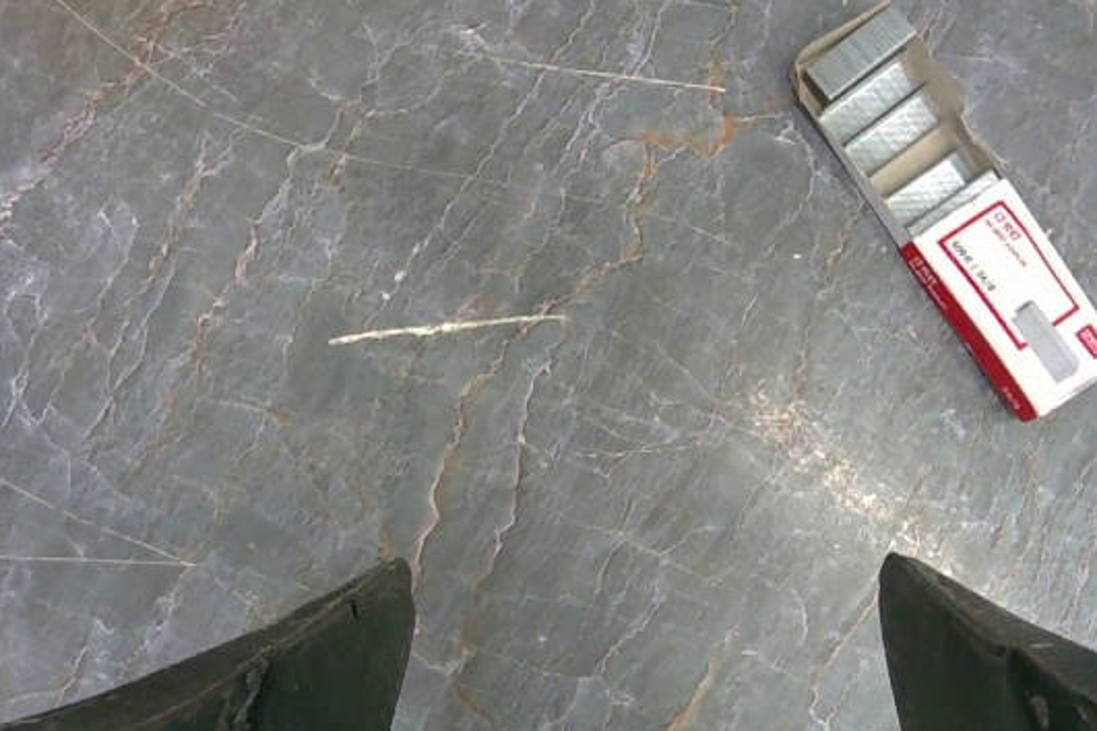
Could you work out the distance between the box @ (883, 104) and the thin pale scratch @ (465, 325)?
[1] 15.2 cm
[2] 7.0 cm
1
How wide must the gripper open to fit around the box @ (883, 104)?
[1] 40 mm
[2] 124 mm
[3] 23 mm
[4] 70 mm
1
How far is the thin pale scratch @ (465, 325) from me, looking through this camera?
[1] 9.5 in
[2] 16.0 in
1
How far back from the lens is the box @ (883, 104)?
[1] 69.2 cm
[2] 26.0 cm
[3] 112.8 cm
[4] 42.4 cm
2
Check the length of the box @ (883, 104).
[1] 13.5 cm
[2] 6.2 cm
1
